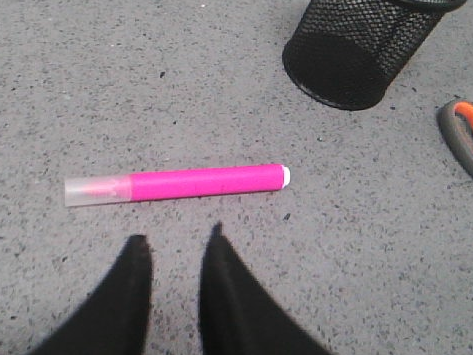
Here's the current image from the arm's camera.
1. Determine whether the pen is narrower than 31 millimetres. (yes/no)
yes
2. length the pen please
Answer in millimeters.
130
